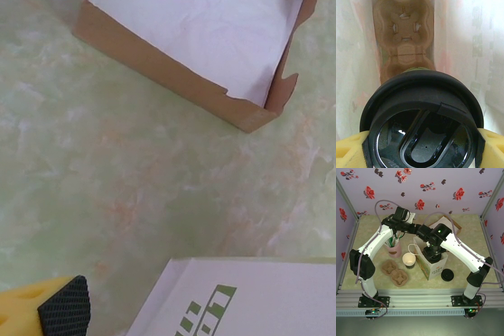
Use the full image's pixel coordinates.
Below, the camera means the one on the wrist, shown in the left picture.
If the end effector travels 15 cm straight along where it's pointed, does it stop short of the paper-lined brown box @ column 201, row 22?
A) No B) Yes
B
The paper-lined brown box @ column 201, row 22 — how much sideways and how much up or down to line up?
1.6 cm to the left; 1.9 cm up
